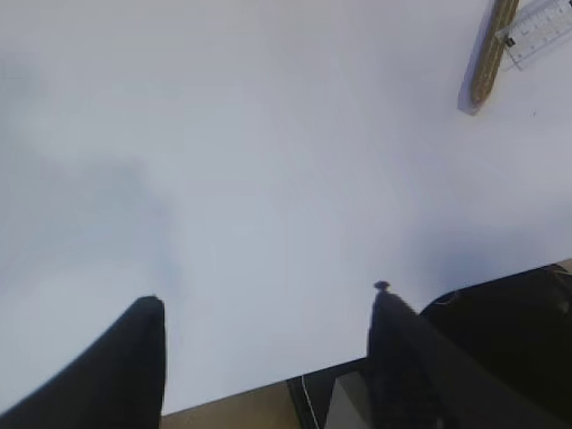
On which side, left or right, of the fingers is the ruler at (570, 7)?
right
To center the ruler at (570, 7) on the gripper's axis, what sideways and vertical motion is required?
right by 20.6 centimeters, up by 5.2 centimeters
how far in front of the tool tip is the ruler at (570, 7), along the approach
29.5 centimeters
